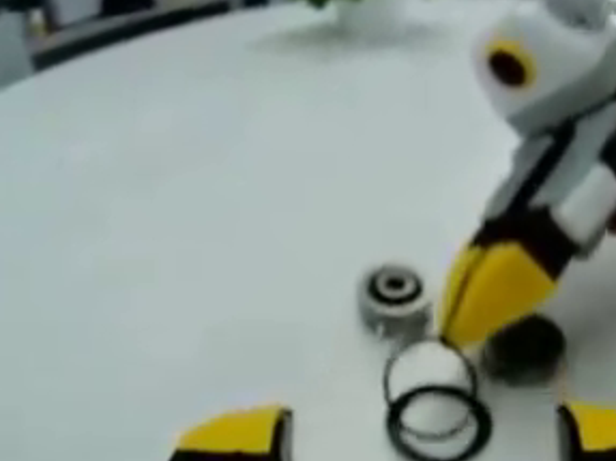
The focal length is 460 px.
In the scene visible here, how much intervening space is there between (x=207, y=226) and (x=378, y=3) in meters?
0.66

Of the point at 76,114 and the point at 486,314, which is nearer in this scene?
the point at 486,314

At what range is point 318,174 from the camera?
396 mm

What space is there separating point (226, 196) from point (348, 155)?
12.3cm

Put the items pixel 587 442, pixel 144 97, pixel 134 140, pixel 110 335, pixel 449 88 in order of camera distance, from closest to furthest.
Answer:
pixel 587 442, pixel 110 335, pixel 134 140, pixel 449 88, pixel 144 97

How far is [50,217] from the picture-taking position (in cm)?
37.3

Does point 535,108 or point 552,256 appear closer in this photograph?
point 552,256

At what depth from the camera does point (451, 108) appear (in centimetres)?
51.2

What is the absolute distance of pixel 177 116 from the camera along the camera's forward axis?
0.55m

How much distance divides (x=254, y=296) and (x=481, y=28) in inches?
37.37

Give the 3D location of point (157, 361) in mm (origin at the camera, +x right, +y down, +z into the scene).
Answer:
(-86, 72, 240)

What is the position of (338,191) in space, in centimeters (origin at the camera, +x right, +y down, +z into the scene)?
(2.4, -3.1, 36.9)

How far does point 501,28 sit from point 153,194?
311 mm

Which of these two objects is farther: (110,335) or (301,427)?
(110,335)

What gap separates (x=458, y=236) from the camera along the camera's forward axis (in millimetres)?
307

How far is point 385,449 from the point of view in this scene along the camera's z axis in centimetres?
18.6

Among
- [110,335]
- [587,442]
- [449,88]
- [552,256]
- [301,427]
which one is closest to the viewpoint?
[587,442]

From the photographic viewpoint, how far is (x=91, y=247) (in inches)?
13.08

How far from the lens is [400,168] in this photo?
394mm

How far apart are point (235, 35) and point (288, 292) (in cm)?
85.0

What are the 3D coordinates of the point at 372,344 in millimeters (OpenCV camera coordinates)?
(33, 61, 239)

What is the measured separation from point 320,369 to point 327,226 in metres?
0.13

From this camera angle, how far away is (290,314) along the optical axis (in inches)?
10.33
